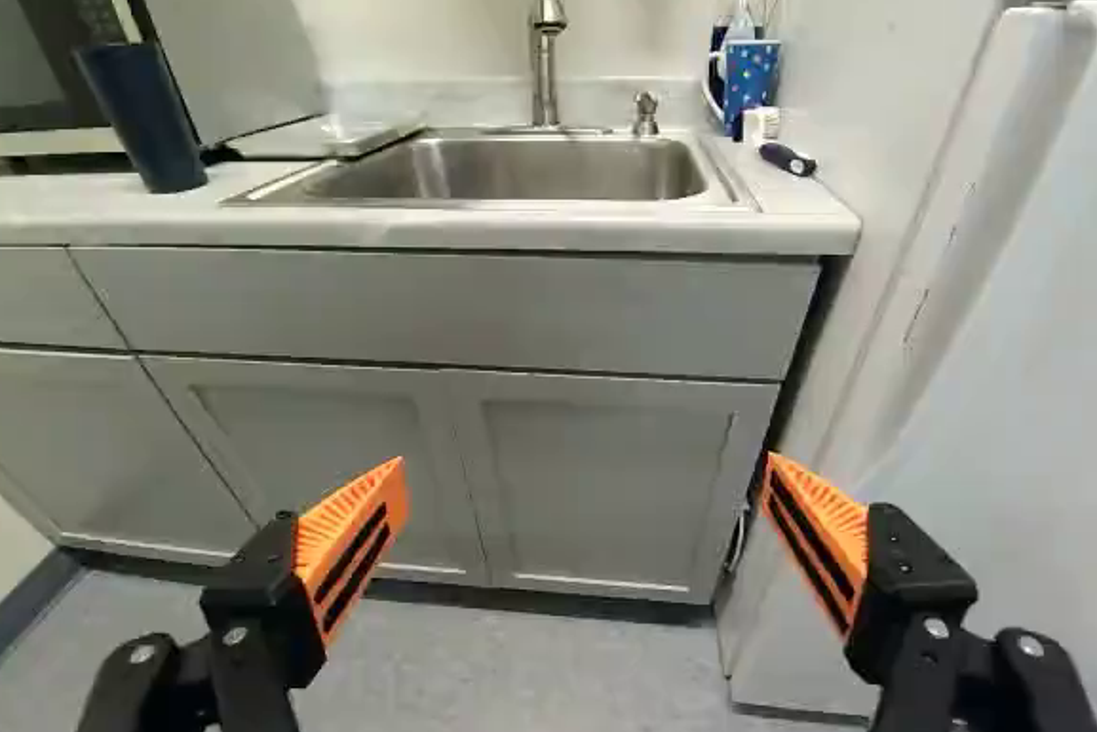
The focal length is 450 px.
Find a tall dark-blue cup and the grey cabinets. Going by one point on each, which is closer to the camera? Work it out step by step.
Tall dark-blue cup: pixel (139, 116), depth: about 51.6 cm
Grey cabinets: pixel (603, 474), depth: about 68.1 cm
Comparison: 51.6 < 68.1
Answer: tall dark-blue cup
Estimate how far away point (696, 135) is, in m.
0.81
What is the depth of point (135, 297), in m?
0.57
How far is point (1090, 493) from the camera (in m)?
0.41
